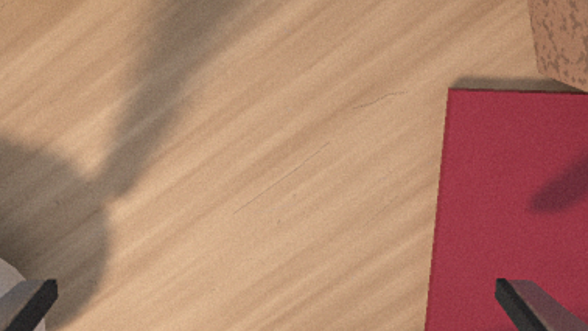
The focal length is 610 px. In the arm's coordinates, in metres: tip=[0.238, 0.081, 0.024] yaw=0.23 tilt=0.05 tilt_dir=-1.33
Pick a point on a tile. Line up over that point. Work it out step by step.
Tile: pixel (568, 215)
Spot straight below the gripper: (276, 242)
Offset right in the image ≈ 0.078 m
Offset up in the image ≈ 0.010 m
Image right, in the arm's axes = (cos(yaw), sin(yaw)) = (cos(0.23), sin(0.23)) = (0.974, 0.228)
Image up, in the arm's axes = (-sin(yaw), cos(yaw)) = (-0.228, 0.974)
Move = offset right · image right + offset up · image up = 0.078 · (0.974, 0.228) + 0.010 · (-0.228, 0.974) = (0.074, 0.028) m
Target = tip + move = (0.238, 0.081) + (0.074, 0.028) = (0.312, 0.109) m
Length of the move = √(0.074² + 0.028²) = 0.079 m
Already lined up (within 0.02 m)? 0.079 ≥ 0.02, so no
